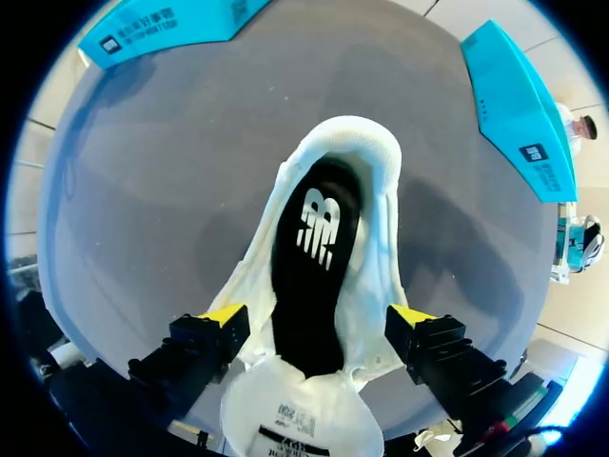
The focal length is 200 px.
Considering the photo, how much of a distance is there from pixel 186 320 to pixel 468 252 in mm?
314

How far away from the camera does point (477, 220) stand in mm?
225

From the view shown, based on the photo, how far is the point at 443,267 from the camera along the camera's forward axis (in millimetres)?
219

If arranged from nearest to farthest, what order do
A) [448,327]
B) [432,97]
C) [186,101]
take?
[448,327], [186,101], [432,97]

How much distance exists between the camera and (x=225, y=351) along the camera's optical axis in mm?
71

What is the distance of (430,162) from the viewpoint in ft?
0.678

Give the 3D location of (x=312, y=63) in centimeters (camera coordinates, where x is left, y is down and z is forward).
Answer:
(0.7, -20.6, 17.7)

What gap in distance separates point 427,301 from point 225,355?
0.773ft

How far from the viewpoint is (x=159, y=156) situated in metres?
0.159

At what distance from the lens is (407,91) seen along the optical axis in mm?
197

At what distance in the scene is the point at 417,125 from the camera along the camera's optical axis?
201 millimetres

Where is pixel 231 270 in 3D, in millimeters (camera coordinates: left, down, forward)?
(85, 36, 182)

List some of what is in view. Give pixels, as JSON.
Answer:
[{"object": "white tongue", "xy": [303, 421]}]

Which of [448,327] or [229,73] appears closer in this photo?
[448,327]

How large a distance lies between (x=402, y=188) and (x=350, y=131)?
0.150 meters

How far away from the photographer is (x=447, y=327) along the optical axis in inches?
2.65

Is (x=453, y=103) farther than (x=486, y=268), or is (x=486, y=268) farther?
(x=486, y=268)

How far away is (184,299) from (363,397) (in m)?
0.275
